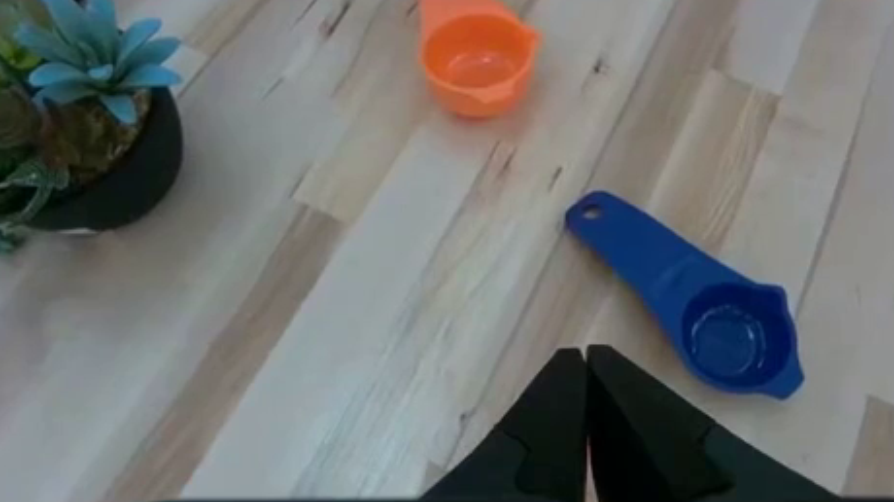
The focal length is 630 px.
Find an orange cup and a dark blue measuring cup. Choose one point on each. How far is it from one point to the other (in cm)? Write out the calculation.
Orange cup: at (477, 43), depth ≈ 35.1 cm
Dark blue measuring cup: at (723, 316), depth ≈ 29.8 cm
Difference across the image ≈ 19.1 cm
Depth difference = 35.1 - 29.8 = 5.3 cm
Total distance = √(difference across the image² + depth difference²) = √(19.1² + 5.3²) = 19.8 cm
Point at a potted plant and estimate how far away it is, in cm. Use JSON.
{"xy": [37, 115], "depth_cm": 23.3}
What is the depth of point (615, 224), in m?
0.314
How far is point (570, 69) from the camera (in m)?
0.367
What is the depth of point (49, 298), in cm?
30.7
